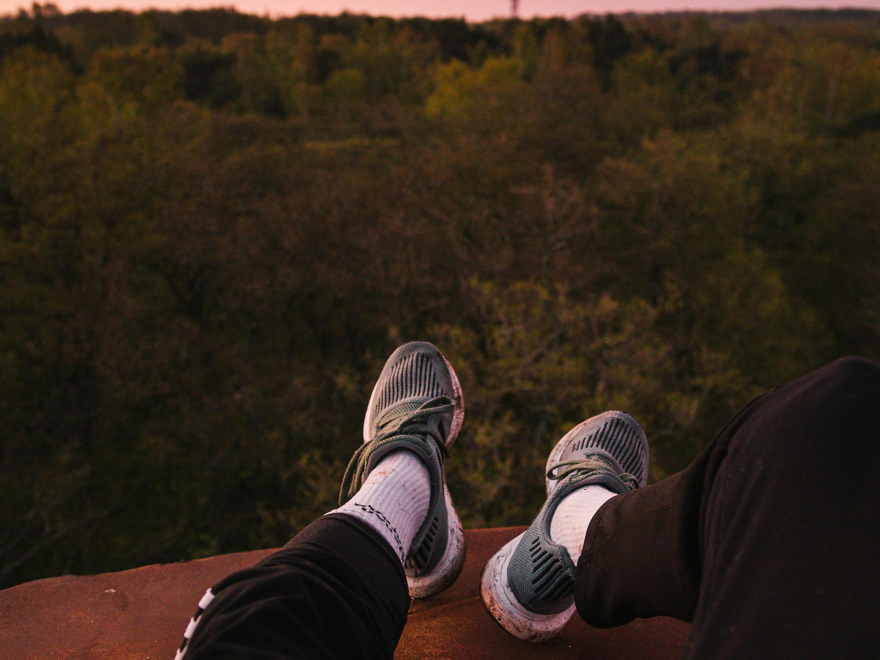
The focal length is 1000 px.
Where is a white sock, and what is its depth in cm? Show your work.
Pixel: (393, 501)
Endpoints: (387, 542), (404, 450)
Size in the image = √((404 − 387)² + (542 − 450)²) = 94 px
Actual size ≈ 8.0 cm
Distance from the camera = focal length × actual size ÷ size in the image = 1000 × 8.0 ÷ 94 = 85.1 cm
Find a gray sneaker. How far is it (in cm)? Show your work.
Pixel: (423, 434)
Endpoints: (404, 345), (430, 596)
Size in the image = √((430 − 404)² + (596 − 345)²) = 252 px
Actual size ≈ 25.6 cm
Distance from the camera = focal length × actual size ÷ size in the image = 1000 × 25.6 ÷ 252 = 101.6 cm
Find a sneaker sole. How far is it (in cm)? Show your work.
Pixel: (447, 561)
Endpoints: (428, 596), (453, 374)
Size in the image = √((453 − 428)² + (596 − 374)²) = 223 px
Actual size ≈ 20.8 cm
Distance from the camera = focal length × actual size ÷ size in the image = 1000 × 20.8 ÷ 223 = 93.3 cm
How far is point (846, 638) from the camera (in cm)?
46.2
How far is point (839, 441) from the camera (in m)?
0.525
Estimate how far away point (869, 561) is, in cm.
47.9
